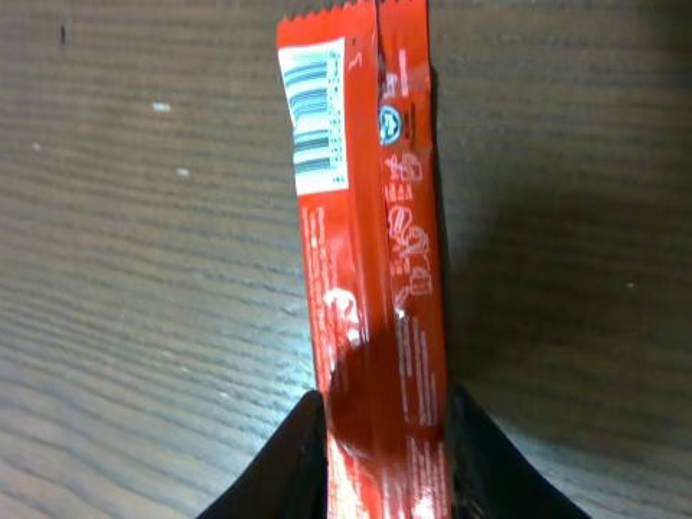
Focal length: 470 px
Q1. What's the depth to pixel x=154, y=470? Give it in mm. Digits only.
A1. 133

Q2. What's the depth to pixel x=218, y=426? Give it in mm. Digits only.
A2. 125

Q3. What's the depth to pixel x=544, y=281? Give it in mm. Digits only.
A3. 94

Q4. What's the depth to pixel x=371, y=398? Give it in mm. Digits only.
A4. 96

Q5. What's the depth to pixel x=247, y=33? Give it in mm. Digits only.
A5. 112

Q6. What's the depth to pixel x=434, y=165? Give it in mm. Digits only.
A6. 100

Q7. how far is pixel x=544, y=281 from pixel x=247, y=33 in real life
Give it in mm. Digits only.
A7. 89

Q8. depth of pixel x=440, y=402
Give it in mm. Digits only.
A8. 96

